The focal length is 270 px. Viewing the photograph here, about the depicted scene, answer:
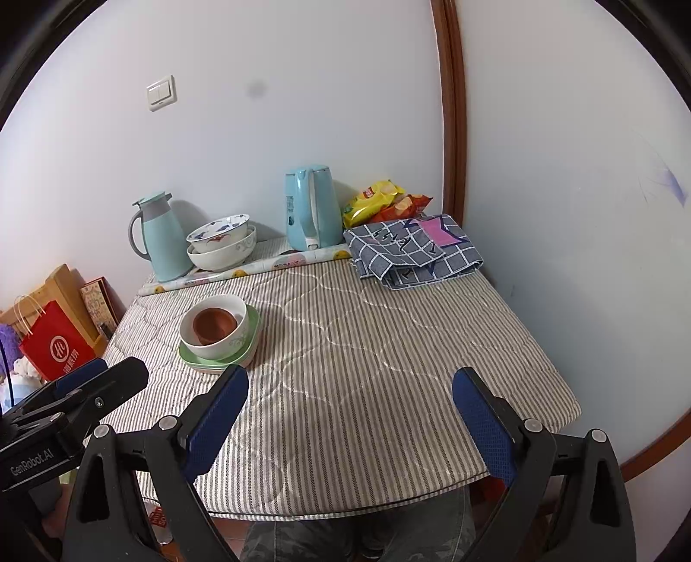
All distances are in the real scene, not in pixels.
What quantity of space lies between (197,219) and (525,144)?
87.7 centimetres

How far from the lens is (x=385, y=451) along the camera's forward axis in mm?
277

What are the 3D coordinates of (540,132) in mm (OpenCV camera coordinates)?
(375, -321, 352)

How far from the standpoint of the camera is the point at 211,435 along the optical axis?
0.243 ft

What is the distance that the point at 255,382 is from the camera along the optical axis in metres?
0.363

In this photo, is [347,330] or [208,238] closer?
[347,330]

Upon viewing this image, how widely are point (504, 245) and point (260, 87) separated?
75.9 centimetres

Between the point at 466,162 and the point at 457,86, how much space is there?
0.777 feet

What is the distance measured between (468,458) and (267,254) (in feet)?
2.086

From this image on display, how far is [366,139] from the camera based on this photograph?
0.643 metres

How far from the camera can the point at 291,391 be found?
1.148 feet

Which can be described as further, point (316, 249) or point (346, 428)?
point (316, 249)

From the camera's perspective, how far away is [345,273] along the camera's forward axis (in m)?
0.574

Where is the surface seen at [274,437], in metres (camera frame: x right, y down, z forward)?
(-0.100, 0.184, 0.296)

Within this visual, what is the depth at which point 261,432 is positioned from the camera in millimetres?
302

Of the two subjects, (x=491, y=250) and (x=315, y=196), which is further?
(x=491, y=250)

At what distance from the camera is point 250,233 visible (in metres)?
0.649
